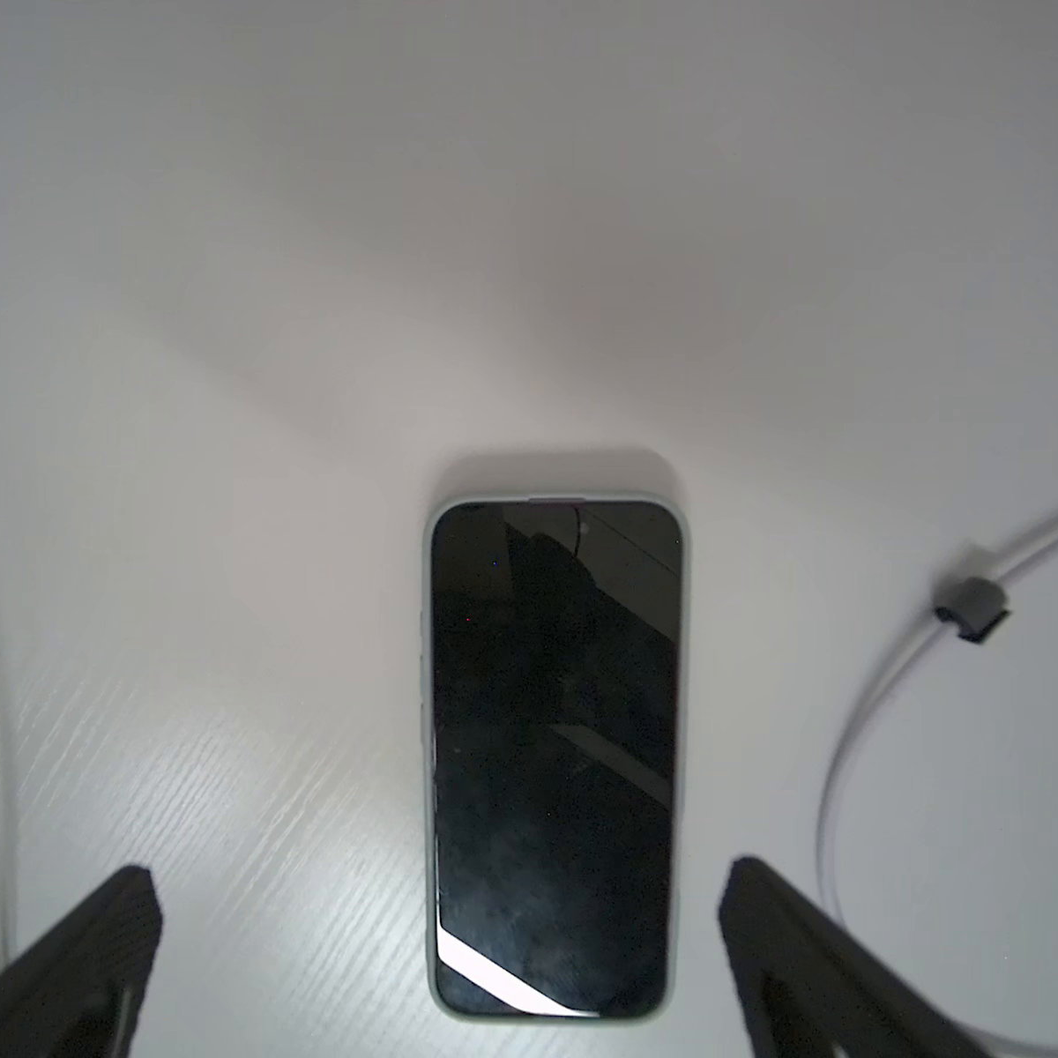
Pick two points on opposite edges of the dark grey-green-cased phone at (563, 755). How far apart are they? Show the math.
Actual size ≈ 7.7 cm
Endpoints: (426, 755), (680, 755)
Size in pixels = 680 - 426 = 254 px
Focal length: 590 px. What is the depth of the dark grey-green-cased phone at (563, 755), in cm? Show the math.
Distance = focal length * actual size / size in pixels = 590 * 7.7 / 254 = 17.9 cm
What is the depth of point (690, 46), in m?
0.17
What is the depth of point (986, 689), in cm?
17.9
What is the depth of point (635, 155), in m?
0.17
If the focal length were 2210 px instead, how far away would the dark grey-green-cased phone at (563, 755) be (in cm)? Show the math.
Distance = focal length * actual size / size in pixels = 2210 * 7.7 / 254 = 67.0 cm
